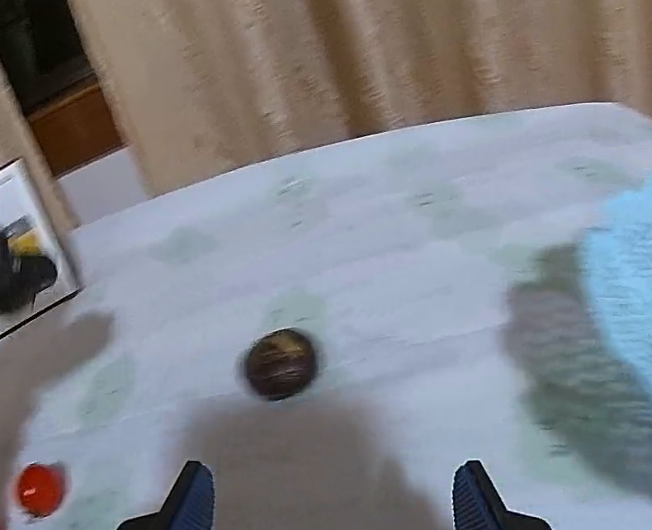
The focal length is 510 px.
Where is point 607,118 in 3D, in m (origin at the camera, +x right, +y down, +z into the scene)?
(0.292, -0.165, 0.462)

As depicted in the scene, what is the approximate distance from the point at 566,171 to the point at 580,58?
46.7cm

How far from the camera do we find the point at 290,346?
0.793 ft

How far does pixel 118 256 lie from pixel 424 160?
307 mm

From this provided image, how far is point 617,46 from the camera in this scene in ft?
2.107

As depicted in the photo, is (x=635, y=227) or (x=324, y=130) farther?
(x=324, y=130)

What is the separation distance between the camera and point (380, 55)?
0.617 meters

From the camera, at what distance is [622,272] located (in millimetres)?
200

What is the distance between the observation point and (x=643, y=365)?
0.498 ft

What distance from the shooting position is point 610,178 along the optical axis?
1.152 ft

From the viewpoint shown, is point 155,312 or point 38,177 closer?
point 155,312

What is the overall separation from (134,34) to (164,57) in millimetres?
59

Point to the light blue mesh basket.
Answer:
(649, 267)

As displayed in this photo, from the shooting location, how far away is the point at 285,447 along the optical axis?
0.215 metres

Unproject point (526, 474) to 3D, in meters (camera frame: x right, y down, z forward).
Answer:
(0.076, 0.076, 0.168)

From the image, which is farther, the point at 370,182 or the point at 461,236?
the point at 370,182

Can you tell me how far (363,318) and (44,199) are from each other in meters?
0.657

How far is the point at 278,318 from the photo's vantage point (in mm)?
305
